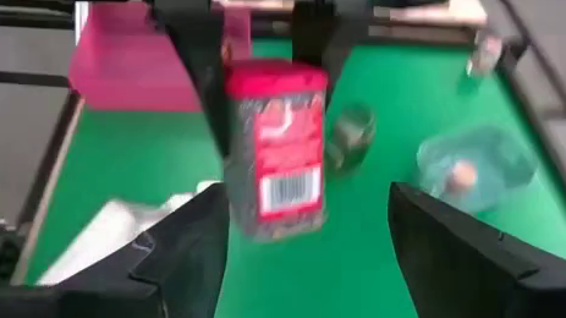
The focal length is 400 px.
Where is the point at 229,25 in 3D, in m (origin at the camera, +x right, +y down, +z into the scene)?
(-0.092, -0.228, 0.665)

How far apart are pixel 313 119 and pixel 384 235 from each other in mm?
372

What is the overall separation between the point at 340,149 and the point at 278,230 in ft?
1.073

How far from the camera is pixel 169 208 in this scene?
0.487m

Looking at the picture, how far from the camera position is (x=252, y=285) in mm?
467

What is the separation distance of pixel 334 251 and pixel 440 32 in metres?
0.519

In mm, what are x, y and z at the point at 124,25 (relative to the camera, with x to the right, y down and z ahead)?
(-265, -223, 647)

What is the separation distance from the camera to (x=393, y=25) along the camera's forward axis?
2.527 ft

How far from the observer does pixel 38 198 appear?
1.626 ft

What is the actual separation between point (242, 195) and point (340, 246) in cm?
33.4

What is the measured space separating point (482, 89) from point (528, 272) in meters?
0.730

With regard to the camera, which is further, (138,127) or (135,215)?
(138,127)

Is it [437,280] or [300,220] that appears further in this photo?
[300,220]

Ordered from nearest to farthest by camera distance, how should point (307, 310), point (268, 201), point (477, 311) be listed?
point (477, 311) < point (268, 201) < point (307, 310)

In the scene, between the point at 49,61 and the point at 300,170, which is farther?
the point at 49,61

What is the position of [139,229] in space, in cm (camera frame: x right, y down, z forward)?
(-16.7, 8.2, 46.8)

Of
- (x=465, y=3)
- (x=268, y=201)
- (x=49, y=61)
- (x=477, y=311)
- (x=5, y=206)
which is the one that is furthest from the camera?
(x=49, y=61)

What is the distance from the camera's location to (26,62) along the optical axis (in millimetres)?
1690

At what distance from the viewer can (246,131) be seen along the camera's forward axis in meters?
0.179

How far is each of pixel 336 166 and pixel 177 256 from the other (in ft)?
1.599

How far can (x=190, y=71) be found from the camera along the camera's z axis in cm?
18.1

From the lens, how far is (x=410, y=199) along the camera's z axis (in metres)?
0.095

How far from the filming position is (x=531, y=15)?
2464 mm
